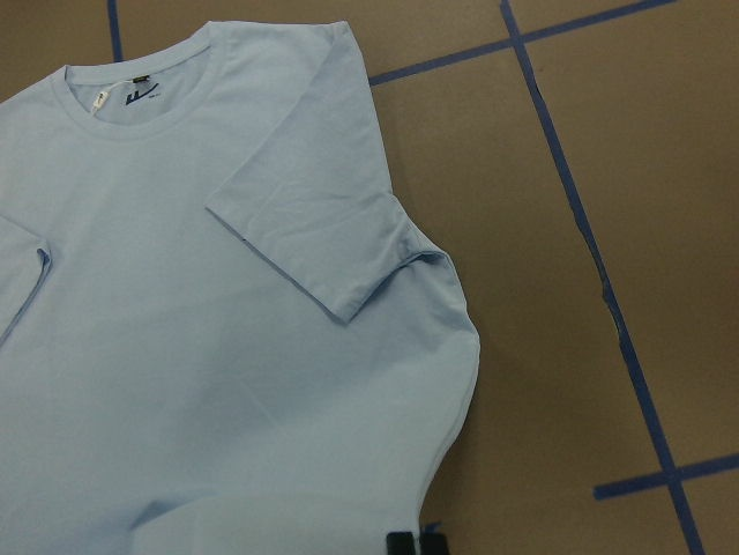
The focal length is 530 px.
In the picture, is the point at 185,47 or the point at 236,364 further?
the point at 185,47

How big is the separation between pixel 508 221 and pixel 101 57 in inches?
18.18

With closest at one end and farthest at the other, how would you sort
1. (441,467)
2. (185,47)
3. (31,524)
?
1. (441,467)
2. (31,524)
3. (185,47)

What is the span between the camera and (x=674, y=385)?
418 mm

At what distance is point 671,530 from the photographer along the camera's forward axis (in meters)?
0.392

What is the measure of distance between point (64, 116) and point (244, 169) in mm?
212

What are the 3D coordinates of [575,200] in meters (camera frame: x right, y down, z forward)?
(0.178, -0.065, 0.466)

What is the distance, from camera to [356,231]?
1.587ft

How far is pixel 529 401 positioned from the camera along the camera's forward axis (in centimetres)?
42.8

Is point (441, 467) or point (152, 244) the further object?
point (152, 244)

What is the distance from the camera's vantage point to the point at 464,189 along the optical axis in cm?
48.2

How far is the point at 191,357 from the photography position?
471mm

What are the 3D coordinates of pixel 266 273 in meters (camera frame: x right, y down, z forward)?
(-0.095, -0.002, 0.483)

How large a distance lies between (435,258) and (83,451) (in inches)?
13.69

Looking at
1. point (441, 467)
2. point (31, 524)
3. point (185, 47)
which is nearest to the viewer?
point (441, 467)

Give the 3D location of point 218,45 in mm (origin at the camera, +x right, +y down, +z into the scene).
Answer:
(-158, -239, 555)

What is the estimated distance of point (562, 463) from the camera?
413 millimetres

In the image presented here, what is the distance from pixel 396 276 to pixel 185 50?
0.334 meters

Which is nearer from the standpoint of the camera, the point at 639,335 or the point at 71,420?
the point at 639,335

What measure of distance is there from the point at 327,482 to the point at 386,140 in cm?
30.7

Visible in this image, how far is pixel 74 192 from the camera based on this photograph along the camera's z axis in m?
0.529

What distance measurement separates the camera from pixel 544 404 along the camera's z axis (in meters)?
0.426

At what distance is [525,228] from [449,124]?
123 mm
